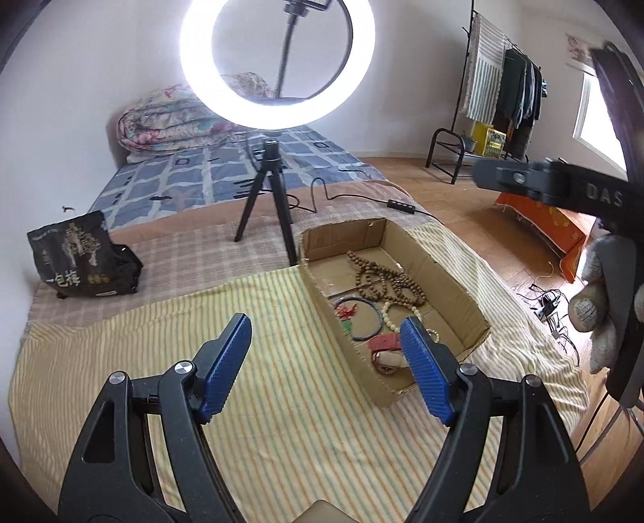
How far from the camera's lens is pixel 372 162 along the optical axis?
1.82 m

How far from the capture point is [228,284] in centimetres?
34.9

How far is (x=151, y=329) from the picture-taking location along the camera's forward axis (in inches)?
10.76

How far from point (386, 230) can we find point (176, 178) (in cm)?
66.3

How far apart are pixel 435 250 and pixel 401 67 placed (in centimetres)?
176.3

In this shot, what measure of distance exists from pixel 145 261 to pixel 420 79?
216.8 cm

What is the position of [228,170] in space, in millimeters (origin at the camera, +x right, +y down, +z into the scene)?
(-311, -272, 740)

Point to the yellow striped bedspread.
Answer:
(121, 362)

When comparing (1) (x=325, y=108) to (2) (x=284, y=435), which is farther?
(1) (x=325, y=108)

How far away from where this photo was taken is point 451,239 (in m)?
0.49

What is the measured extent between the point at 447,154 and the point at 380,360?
241.3 centimetres

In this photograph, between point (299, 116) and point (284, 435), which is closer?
point (284, 435)

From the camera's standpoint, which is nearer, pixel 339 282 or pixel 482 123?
pixel 339 282

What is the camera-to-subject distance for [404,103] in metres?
1.67

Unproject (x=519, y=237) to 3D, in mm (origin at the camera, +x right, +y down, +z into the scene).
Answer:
(1225, -102, 1194)

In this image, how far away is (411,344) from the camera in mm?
102

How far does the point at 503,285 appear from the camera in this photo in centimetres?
39.6

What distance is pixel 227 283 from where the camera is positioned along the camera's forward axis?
1.146ft
